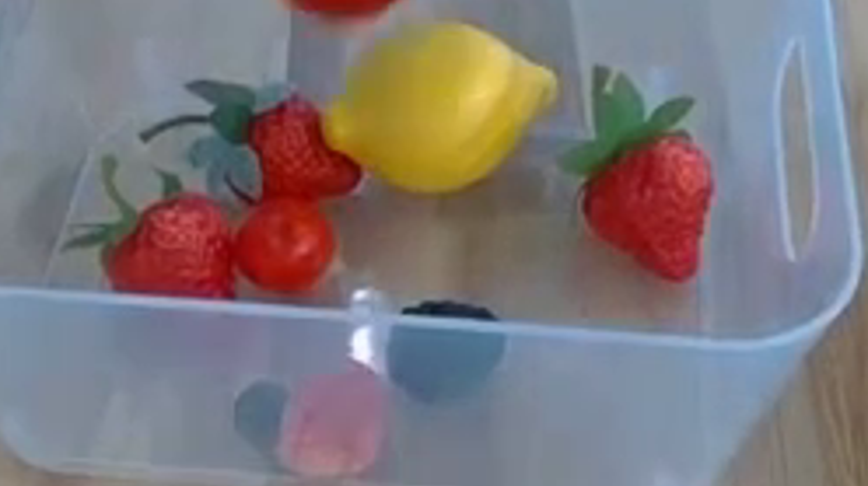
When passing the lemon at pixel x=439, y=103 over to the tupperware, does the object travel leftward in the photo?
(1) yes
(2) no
(1)
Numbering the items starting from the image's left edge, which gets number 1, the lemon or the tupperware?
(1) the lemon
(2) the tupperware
(2)
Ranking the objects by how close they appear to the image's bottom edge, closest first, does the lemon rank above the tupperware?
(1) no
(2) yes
(2)
